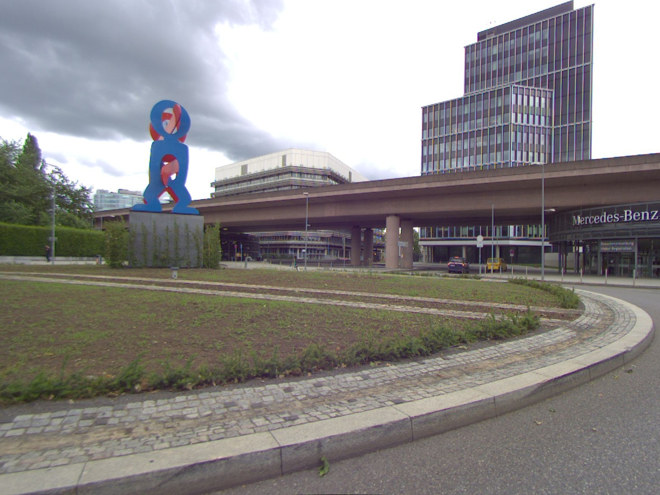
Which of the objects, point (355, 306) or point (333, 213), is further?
point (333, 213)

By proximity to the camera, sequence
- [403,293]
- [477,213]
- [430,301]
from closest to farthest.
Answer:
[430,301] → [403,293] → [477,213]

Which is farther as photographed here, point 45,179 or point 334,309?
point 45,179

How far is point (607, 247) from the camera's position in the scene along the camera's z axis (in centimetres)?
4305

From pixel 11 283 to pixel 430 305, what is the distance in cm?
965

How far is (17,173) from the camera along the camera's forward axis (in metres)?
60.2

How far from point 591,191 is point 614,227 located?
5493 mm

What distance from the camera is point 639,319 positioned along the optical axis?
8074mm

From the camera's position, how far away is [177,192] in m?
18.9

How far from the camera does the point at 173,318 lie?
6572mm

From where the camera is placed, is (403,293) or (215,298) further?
(403,293)

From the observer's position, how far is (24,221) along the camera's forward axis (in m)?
52.5

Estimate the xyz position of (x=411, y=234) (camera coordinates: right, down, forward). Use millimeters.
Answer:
(12929, -1931, 64192)

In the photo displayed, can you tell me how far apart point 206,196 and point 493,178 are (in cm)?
5355

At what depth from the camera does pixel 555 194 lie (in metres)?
46.9

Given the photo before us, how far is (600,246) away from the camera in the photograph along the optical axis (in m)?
43.7

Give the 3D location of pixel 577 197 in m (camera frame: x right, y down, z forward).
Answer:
(28.32, -5.46, 45.55)

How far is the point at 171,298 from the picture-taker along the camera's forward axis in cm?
841

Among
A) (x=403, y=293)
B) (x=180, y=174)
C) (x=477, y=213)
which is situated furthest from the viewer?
(x=477, y=213)

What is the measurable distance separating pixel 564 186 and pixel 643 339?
45971 millimetres

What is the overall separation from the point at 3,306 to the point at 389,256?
54.5 metres

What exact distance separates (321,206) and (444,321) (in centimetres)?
6051

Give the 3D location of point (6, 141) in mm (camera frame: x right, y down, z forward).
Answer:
(-41716, -13095, 53877)
